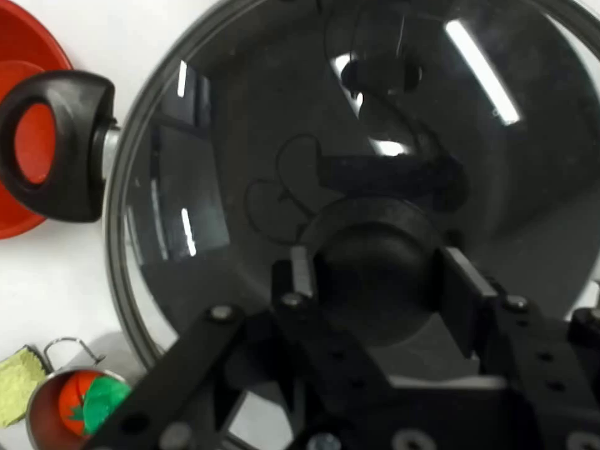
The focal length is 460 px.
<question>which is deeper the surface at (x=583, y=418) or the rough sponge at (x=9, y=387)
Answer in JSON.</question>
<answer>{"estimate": "rough sponge at (x=9, y=387)"}</answer>
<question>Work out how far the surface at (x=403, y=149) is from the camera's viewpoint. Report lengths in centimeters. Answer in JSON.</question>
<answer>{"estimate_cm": 22.0}</answer>
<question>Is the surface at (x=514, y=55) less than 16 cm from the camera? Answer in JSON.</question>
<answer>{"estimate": false}</answer>
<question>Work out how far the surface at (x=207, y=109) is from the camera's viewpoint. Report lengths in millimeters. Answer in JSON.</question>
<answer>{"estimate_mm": 225}</answer>
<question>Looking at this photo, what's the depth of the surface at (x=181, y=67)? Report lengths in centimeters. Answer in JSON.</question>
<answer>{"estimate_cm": 22.0}</answer>
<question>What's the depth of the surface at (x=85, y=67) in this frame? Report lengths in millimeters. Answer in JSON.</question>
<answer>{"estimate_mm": 336}</answer>
